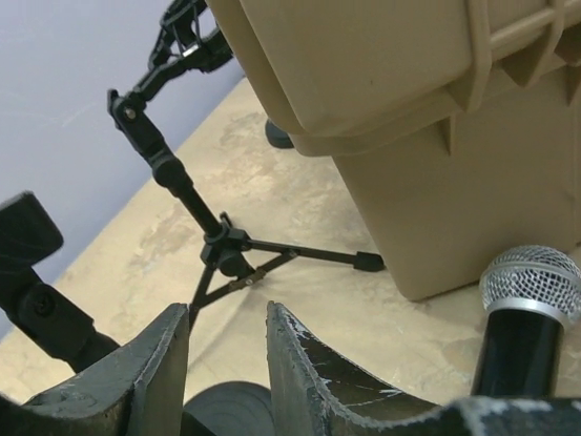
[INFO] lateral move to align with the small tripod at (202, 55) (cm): 1.3 left
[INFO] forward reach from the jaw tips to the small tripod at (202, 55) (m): 0.196
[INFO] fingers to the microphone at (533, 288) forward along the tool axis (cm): 6.8
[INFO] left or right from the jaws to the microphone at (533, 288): right
